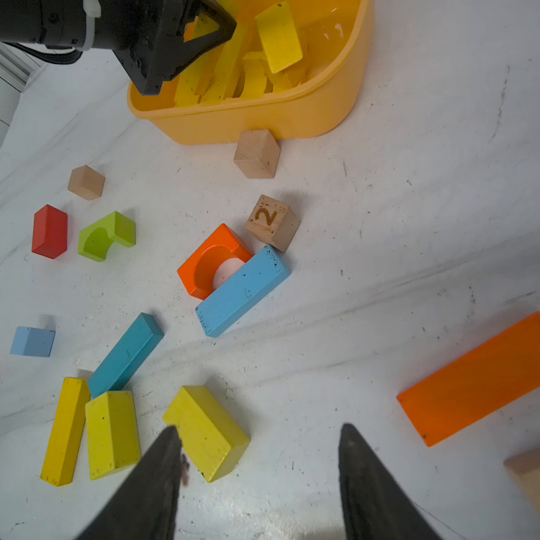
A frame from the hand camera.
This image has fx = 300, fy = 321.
Input: Viewed in portrait after a clockwise quarter-turn, does the green arch lie toward the bottom or top?
[A] bottom [B] top
Output: B
Input: Which side of the green arch, left or right from the camera's view, is nearer to the short yellow rectangular block at pixel (207, 431) for a hand to reach in?
[A] right [B] left
Output: A
Input: If the picture were rotated 270 degrees clockwise, would the plain wooden cube at pixel (257, 153) appear below or above the teal bar at pixel (124, 355)?
[A] below [B] above
Output: B
Input: After a horizontal flip of this photo, the orange arch block at pixel (212, 263) would be on which side of the gripper: left or right?
[A] right [B] left
Output: A
Input: If this photo were printed on thin paper and viewed through the back against a light, would the light-blue bar at pixel (243, 291) appear to the right or left of the red block at pixel (50, 231)?
[A] right [B] left
Output: B
Input: Trimming a strip off just one side edge, which side, left or right, would you crop to cut out the light-blue bar at pixel (243, 291) but keep the long yellow bar at pixel (65, 429)?
[A] left [B] right
Output: B
